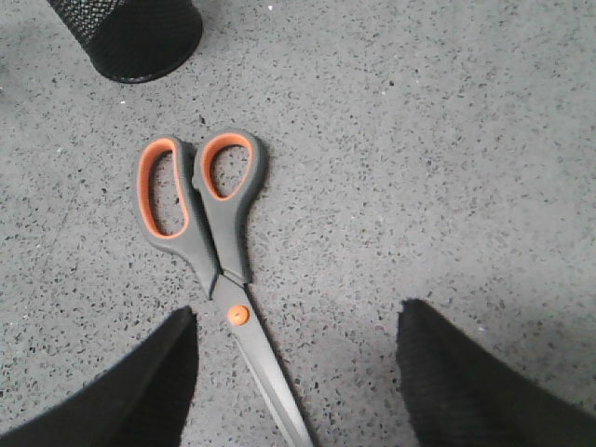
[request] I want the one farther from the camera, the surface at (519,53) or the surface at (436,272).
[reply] The surface at (519,53) is the farther one.
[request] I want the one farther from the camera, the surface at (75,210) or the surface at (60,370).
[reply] The surface at (75,210) is the farther one.
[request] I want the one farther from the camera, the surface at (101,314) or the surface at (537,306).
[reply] The surface at (101,314) is the farther one.
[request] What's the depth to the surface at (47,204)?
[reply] 28.1 cm from the camera.
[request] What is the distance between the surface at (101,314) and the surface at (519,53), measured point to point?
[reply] approx 27.9 cm
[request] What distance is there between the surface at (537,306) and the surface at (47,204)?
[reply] approx 27.6 cm
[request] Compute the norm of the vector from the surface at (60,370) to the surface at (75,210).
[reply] approx 9.2 cm
